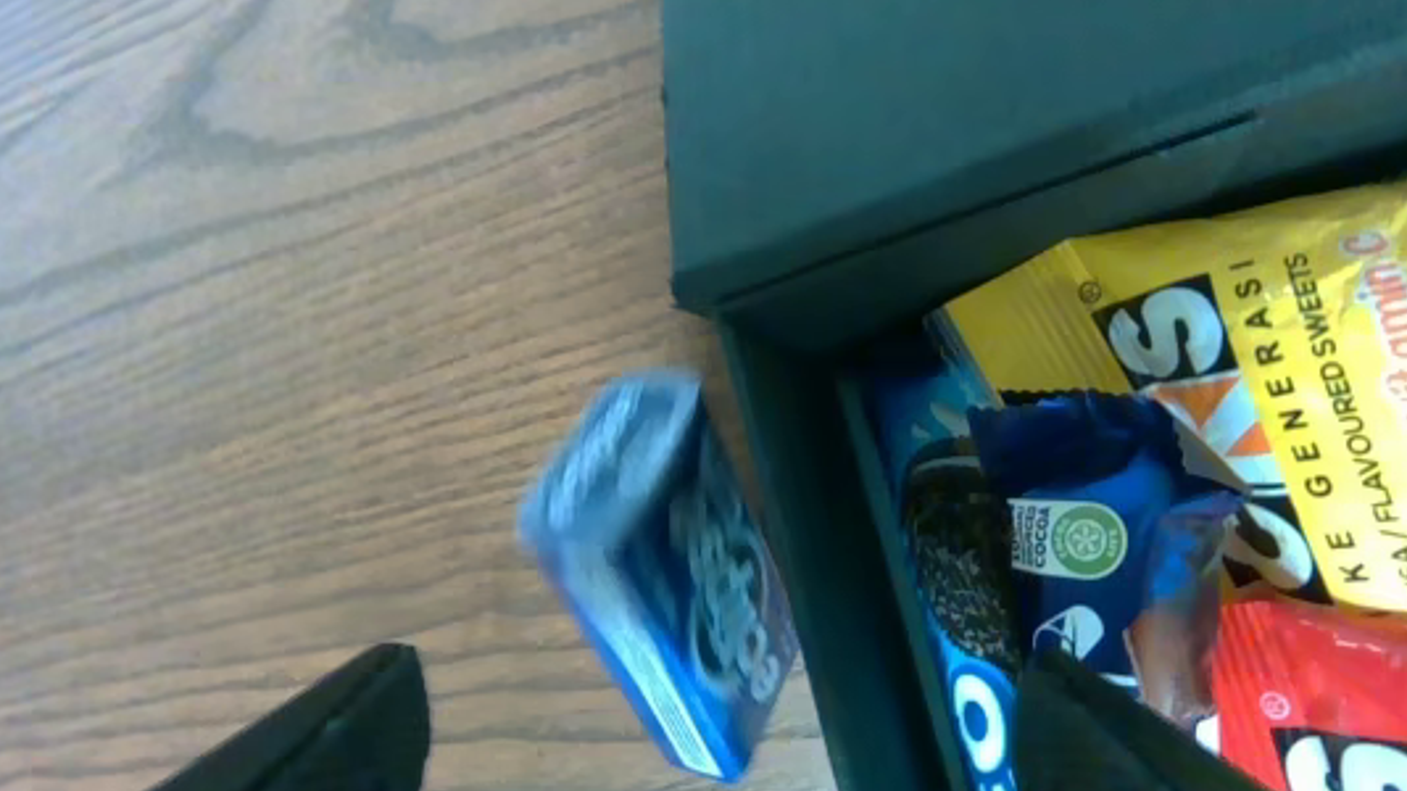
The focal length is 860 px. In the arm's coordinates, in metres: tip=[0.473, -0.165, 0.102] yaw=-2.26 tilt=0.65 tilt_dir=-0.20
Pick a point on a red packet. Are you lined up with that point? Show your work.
Red packet: pixel (1381, 713)
Where the gripper would land, going straight down: (776, 644)
Gap right in the picture: about 0.079 m
Gap up in the picture: about -0.006 m
Picture right, in the arm's axes = (cos(yaw), sin(yaw)) = (cos(-2.26), sin(-2.26)) = (-0.636, -0.772)
Picture up, in the arm's axes = (-sin(yaw), cos(yaw)) = (0.772, -0.636)
Move = gap right * picture right + gap up * picture up = 0.079 * (-0.636, -0.772) + (-0.006) * (0.772, -0.636) = (-0.055, -0.057) m
New position = tip + move = (0.473, -0.165) + (-0.055, -0.057) = (0.418, -0.222) m
Length of the move = sqrt((-0.055)^2 + (-0.057)^2) = 0.079 m
Lined up (within 0.02 m)? 0.079 >= 0.02, so no
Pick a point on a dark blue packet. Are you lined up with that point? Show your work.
Dark blue packet: pixel (1113, 483)
Where the gripper would land, going straight down: (776, 644)
Gap right in the picture: about 0.046 m
Gap up in the picture: about 0.024 m
Picture right, in the arm's axes = (cos(yaw), sin(yaw)) = (cos(-2.26), sin(-2.26)) = (-0.636, -0.772)
Picture up, in the arm's axes = (-sin(yaw), cos(yaw)) = (0.772, -0.636)
Move = gap right * picture right + gap up * picture up = 0.046 * (-0.636, -0.772) + 0.024 * (0.772, -0.636) = (-0.011, -0.051) m
New position = tip + move = (0.473, -0.165) + (-0.011, -0.051) = (0.462, -0.216) m
Length of the move = sqrt((-0.011)^2 + (-0.051)^2) = 0.052 m
Lined up (within 0.02 m)? 0.052 >= 0.02, so no
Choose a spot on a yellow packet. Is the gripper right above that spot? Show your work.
Yellow packet: pixel (1324, 320)
Where the gripper would land, going straight down: (776, 644)
Gap right in the picture: about 0.074 m
Gap up in the picture: about 0.045 m
Picture right, in the arm's axes = (cos(yaw), sin(yaw)) = (cos(-2.26), sin(-2.26)) = (-0.636, -0.772)
Picture up, in the arm's axes = (-sin(yaw), cos(yaw)) = (0.772, -0.636)
Move = gap right * picture right + gap up * picture up = 0.074 * (-0.636, -0.772) + 0.045 * (0.772, -0.636) = (-0.012, -0.086) m
New position = tip + move = (0.473, -0.165) + (-0.012, -0.086) = (0.461, -0.251) m
Length of the move = sqrt((-0.012)^2 + (-0.086)^2) = 0.087 m
Lined up (within 0.02 m)? 0.087 >= 0.02, so no
